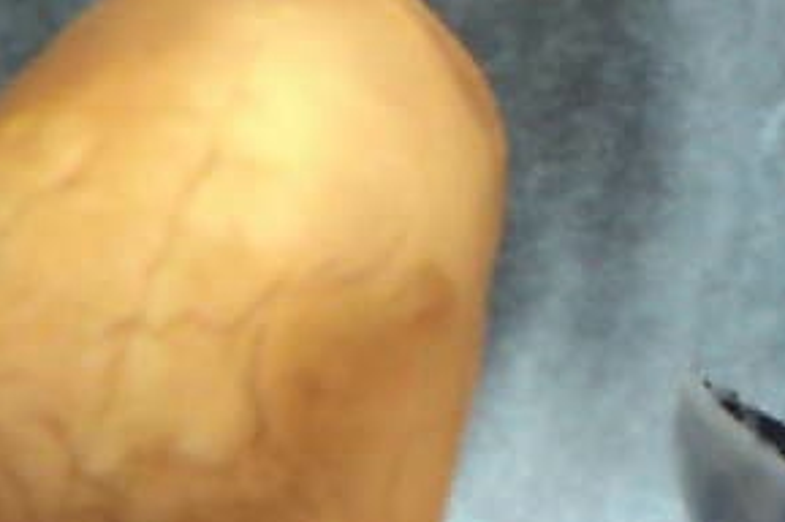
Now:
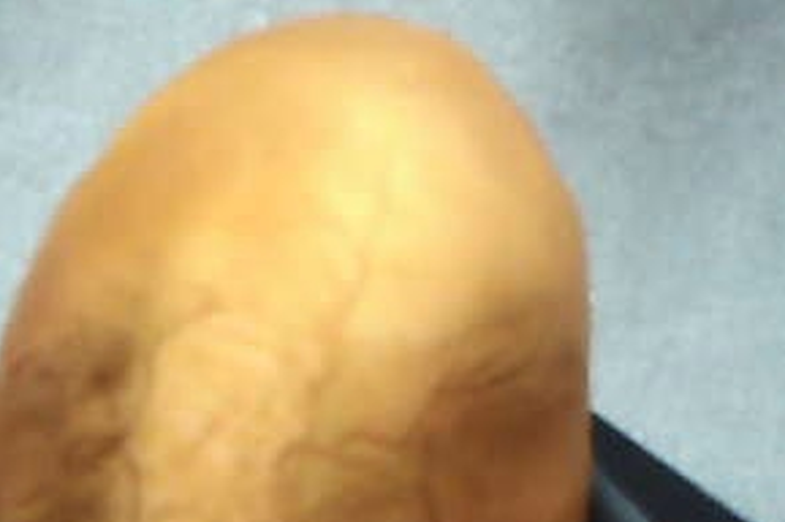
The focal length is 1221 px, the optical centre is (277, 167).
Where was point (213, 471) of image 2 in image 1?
moved
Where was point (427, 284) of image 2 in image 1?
moved
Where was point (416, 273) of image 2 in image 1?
moved
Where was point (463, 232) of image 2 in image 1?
moved
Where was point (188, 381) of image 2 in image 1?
moved
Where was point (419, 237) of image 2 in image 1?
moved
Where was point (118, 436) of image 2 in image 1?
moved
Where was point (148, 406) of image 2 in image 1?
moved
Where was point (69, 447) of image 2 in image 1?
moved
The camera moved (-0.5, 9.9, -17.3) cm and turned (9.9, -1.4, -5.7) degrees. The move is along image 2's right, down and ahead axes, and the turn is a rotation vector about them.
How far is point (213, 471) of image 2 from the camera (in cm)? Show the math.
Same point in image 1: it moved, so can't triangulate
Depth by eye ~ 8.5 cm
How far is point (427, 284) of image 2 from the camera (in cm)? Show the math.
Same point in image 1: it moved, so can't triangulate
Depth by eye ~ 8.9 cm
